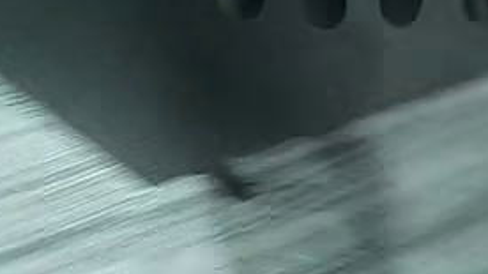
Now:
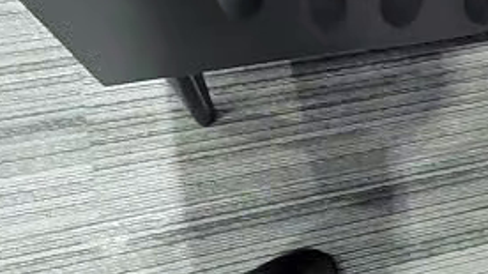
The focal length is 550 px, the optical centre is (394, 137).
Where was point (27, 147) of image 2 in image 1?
[78, 250]
